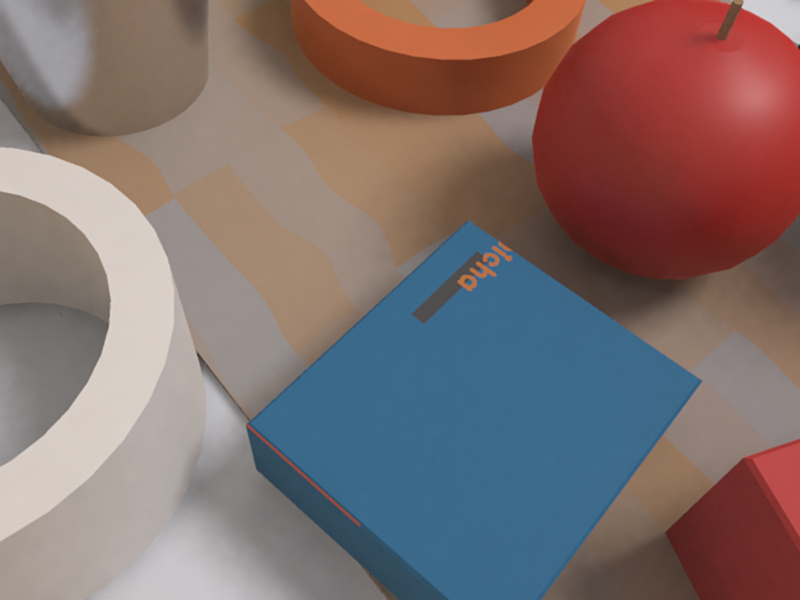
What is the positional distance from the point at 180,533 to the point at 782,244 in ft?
0.645

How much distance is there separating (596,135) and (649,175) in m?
0.016

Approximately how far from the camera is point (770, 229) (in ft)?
0.670

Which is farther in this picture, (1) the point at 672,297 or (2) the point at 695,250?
(1) the point at 672,297

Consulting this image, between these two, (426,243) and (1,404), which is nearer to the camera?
(1,404)

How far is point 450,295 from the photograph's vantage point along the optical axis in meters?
0.203

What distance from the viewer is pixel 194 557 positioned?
0.193 m

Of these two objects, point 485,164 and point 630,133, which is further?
point 485,164

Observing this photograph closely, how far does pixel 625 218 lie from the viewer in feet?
0.667

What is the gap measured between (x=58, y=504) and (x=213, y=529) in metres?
0.055

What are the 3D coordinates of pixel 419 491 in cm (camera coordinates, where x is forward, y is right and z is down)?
(17.4, 0.4, 4.1)

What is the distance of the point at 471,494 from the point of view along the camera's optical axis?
174 mm

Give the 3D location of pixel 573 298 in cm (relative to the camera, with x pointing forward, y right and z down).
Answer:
(20.4, 4.4, 0.0)

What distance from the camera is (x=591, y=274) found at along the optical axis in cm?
24.4

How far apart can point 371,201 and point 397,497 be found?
109mm

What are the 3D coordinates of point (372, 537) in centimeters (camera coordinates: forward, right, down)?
(16.9, -0.6, 4.9)

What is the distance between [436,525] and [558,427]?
3.7 cm

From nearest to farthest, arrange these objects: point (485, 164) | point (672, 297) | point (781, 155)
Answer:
1. point (781, 155)
2. point (672, 297)
3. point (485, 164)

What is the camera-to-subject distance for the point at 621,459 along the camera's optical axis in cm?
18.1

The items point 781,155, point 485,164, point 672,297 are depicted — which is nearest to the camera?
point 781,155

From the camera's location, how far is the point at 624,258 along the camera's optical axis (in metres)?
0.216

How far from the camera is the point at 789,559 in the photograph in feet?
0.507

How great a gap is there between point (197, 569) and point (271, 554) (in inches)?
0.69
